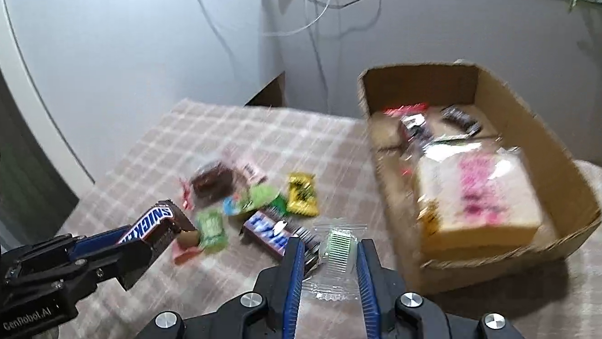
How far is the open brown cardboard box from me, looking through this camera? Use a full sentence. The depth of the open brown cardboard box is 18.0 centimeters.
What's the yellow candy's width? Use a full sentence. The breadth of the yellow candy is about 2.8 centimeters.
